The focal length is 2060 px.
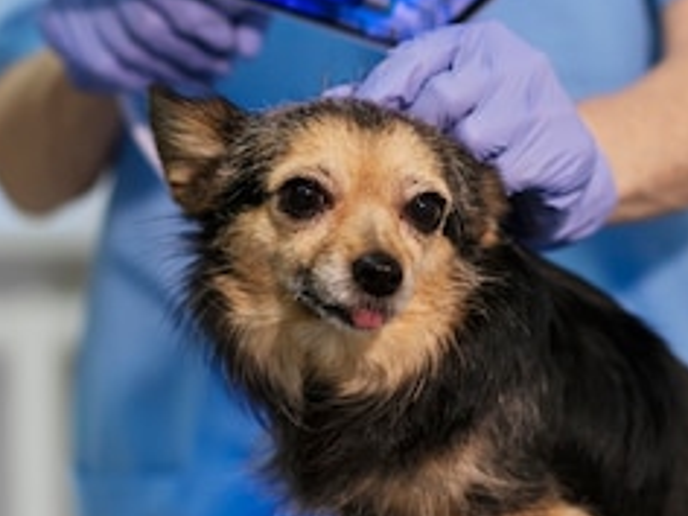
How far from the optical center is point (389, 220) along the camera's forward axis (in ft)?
3.43

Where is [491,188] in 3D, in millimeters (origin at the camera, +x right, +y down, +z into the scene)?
(79, -37, 1098)

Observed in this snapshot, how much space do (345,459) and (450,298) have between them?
0.10 meters

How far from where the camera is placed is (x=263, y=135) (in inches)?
43.1

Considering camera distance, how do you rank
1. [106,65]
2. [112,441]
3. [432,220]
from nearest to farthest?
1. [432,220]
2. [106,65]
3. [112,441]

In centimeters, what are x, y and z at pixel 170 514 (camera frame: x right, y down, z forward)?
(-14, 20, 162)

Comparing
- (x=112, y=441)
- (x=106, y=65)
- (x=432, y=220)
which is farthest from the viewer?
(x=112, y=441)

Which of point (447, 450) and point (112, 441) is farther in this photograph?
point (112, 441)

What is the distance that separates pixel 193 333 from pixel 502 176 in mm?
216

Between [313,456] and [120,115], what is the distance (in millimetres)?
518

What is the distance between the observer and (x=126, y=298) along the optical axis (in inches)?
63.4

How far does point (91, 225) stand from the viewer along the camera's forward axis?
2.56 metres

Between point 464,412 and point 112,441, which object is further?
point 112,441

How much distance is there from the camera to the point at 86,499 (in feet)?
5.43

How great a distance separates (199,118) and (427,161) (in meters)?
0.14

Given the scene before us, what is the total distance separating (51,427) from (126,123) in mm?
1129

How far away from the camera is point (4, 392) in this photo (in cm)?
265

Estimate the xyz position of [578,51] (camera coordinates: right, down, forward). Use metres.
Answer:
(0.17, -0.15, 1.49)

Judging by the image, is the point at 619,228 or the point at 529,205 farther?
the point at 619,228

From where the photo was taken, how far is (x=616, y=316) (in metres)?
1.19

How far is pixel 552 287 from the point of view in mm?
1155

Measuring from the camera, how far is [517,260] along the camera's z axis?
1.12 meters

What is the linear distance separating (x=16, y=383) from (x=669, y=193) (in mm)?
1401
